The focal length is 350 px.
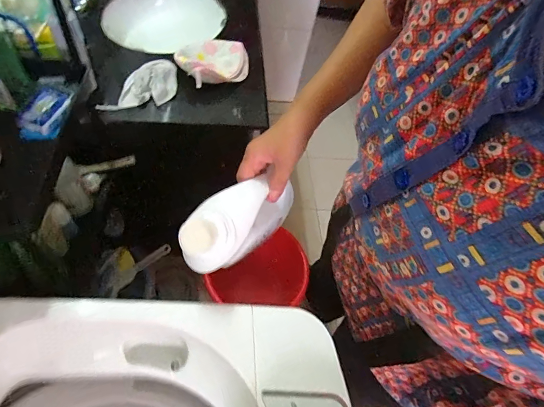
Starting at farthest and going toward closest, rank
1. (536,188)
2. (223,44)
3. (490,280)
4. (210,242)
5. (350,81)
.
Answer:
(223,44), (350,81), (210,242), (490,280), (536,188)

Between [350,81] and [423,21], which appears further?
[350,81]

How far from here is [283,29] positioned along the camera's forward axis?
151.3 cm

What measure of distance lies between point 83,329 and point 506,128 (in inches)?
16.71

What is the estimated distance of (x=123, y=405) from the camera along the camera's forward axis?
1.425ft

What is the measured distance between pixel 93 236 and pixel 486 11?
3.252ft

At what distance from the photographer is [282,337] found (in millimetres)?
424

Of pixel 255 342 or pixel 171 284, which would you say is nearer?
pixel 255 342

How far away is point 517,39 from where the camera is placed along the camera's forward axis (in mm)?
191

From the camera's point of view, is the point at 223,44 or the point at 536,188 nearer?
the point at 536,188

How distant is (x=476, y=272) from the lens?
0.750ft

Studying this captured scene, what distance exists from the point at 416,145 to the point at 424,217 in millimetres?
52

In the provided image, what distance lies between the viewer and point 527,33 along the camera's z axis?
0.187 metres

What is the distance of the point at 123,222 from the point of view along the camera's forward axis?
965mm

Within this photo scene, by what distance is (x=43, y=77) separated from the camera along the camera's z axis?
599 millimetres

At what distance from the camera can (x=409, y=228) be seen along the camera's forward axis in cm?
27.0

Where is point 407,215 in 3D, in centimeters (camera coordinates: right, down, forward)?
(10.2, 0.8, 27.2)

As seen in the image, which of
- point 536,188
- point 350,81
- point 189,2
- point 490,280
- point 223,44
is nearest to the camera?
point 536,188

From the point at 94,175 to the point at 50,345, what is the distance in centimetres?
50.0

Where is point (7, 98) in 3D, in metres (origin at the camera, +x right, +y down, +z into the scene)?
(-0.436, -0.173, 0.533)

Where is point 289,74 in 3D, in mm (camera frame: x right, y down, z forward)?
(87, -639, 1666)

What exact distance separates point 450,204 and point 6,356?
1.439 ft

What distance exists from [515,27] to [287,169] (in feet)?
0.922
